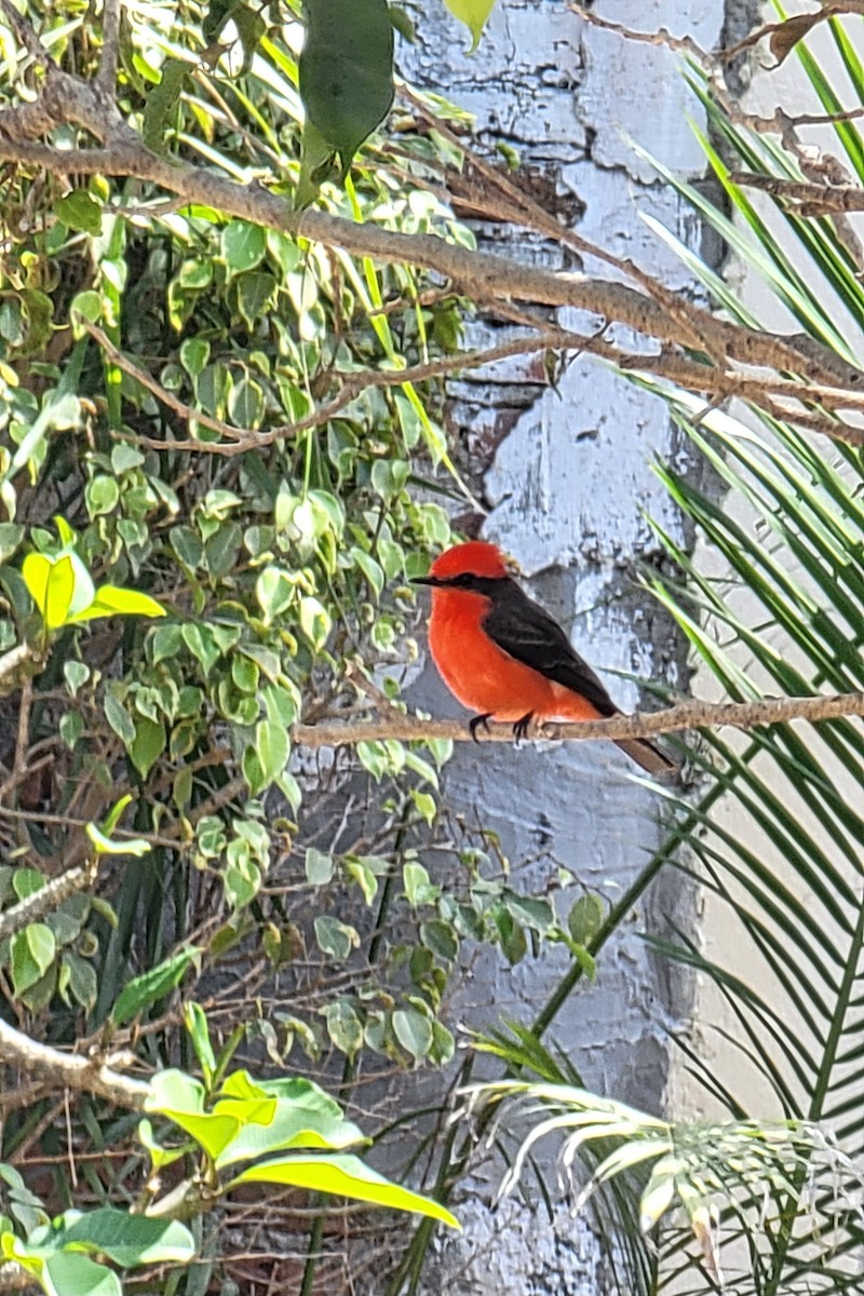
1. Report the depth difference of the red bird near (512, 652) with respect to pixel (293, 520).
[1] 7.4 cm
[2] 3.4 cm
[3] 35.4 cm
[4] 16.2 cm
[4] 16.2 cm
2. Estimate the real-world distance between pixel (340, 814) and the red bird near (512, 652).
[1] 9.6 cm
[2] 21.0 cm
[1] 9.6 cm
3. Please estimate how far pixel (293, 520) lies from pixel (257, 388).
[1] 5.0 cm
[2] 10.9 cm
[1] 5.0 cm
